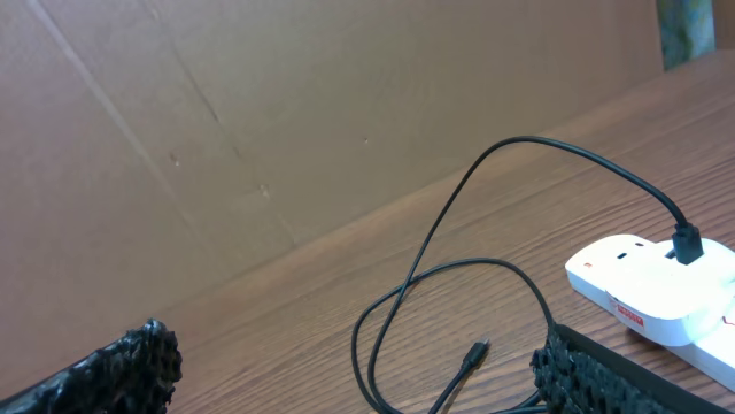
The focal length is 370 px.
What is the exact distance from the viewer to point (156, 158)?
603mm

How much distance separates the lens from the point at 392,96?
58.7cm

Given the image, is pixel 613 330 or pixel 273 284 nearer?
pixel 613 330

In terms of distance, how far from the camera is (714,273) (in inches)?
8.46

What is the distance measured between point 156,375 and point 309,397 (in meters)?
0.307

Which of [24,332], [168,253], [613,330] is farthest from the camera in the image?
[24,332]

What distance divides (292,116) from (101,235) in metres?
0.398

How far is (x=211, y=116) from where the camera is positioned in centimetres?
58.5

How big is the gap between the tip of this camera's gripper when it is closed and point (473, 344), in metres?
0.251

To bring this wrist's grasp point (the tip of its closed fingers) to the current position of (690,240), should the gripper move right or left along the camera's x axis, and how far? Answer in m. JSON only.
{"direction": "right", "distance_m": 0.195}

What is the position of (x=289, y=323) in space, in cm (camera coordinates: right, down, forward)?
(-9.5, 15.1, 47.6)

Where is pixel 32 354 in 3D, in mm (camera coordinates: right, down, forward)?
(-649, 292, 724)

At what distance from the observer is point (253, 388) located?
1.321 ft

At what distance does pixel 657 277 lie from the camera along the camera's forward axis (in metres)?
0.231

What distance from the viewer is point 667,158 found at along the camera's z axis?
1.341ft

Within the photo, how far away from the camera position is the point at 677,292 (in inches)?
8.60

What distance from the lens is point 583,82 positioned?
0.592 meters

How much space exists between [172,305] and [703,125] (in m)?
0.852

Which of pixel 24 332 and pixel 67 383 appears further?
pixel 24 332

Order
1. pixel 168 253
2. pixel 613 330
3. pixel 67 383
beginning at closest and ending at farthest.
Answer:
pixel 67 383 → pixel 613 330 → pixel 168 253

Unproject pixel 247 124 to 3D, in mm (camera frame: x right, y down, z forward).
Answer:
(-186, -128, 592)

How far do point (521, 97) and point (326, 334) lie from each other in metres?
0.469

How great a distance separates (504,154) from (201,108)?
0.487m

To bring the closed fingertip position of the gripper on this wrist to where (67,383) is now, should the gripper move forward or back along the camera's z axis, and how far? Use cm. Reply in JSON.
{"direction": "back", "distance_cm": 3.2}

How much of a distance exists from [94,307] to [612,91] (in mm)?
990

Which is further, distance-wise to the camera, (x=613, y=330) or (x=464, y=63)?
(x=464, y=63)

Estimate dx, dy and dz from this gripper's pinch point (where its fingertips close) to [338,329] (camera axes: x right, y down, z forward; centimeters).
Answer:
(-2.9, 10.5, 32.6)
